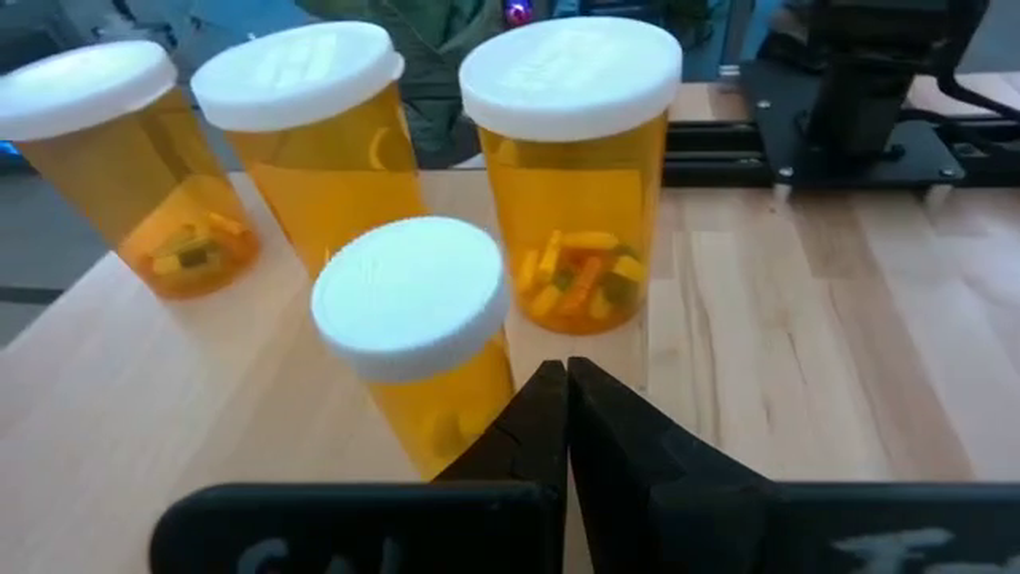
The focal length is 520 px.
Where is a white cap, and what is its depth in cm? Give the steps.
Pixel: (571, 78)
Edges: (459, 79), (679, 79)
Size in pixels = 679 - 459 = 220 px
Real size: about 4.3 cm
Depth = focal length * real size / size in pixels = 520 * 4.3 / 220 = 10.2 cm
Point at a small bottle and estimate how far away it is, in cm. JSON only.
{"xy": [298, 94], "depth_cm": 10.5}
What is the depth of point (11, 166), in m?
2.474
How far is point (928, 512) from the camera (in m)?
0.035
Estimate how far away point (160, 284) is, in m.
0.164
